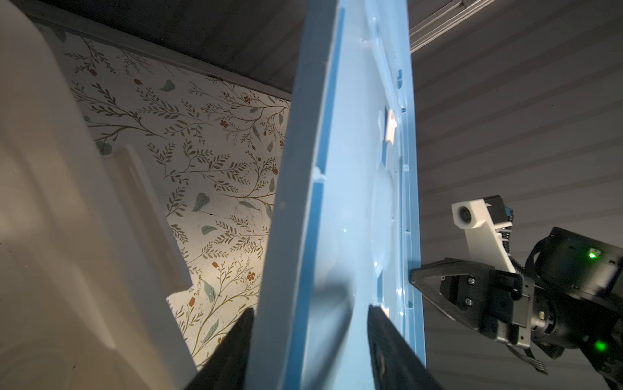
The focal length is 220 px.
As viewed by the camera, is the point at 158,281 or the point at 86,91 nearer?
the point at 158,281

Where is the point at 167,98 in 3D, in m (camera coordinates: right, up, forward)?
(-0.211, 0.131, 0.318)

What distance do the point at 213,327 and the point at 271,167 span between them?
0.275 meters

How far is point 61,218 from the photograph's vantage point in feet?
0.390

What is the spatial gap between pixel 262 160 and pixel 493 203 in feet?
1.207

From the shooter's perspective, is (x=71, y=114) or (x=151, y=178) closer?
(x=71, y=114)

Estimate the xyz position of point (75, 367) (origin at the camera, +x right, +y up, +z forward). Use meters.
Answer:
(-0.158, -0.107, 0.146)

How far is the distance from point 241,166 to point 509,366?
728 mm

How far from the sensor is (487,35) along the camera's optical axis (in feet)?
1.500

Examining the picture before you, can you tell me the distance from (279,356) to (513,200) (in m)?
0.601

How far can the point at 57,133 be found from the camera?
0.325ft

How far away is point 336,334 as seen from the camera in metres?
0.099

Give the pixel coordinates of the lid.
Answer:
[336, 168]

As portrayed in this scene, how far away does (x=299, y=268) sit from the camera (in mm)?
69

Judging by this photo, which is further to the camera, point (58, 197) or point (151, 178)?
point (151, 178)

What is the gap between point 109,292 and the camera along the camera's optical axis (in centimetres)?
11.4

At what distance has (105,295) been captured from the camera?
0.119 meters

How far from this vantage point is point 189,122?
336mm
